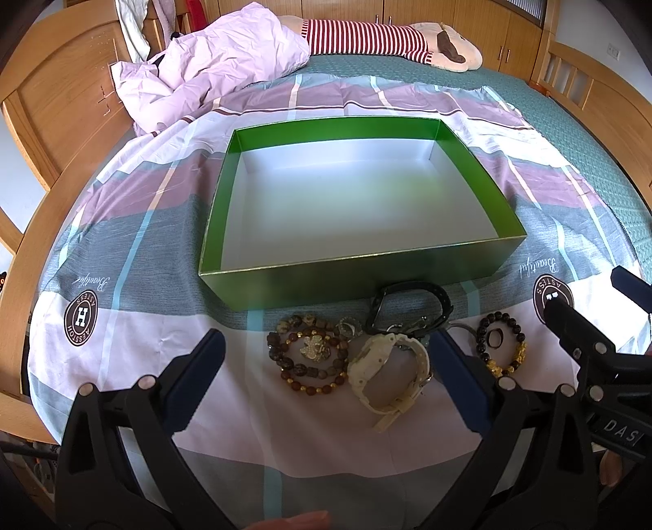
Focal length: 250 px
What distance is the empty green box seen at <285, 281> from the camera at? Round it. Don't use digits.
eighteen centimetres
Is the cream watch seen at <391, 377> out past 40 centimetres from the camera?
no
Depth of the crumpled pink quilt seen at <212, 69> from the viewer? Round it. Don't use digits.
forty-five centimetres
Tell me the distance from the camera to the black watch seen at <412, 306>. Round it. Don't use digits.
twenty-two centimetres
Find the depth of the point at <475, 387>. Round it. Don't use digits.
six centimetres
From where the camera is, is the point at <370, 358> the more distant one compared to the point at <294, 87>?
no
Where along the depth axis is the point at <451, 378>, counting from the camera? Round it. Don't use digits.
eight centimetres
